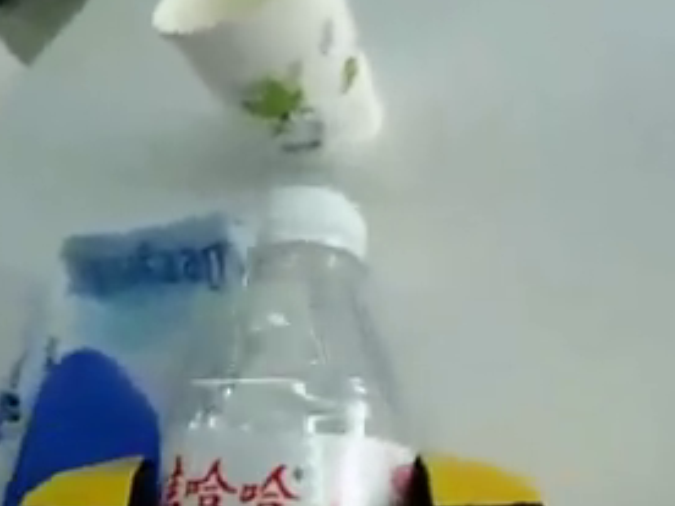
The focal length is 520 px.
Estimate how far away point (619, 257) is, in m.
0.130
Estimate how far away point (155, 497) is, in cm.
9.2
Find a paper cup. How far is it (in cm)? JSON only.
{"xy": [258, 15], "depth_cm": 14.5}
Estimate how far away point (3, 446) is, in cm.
18.5
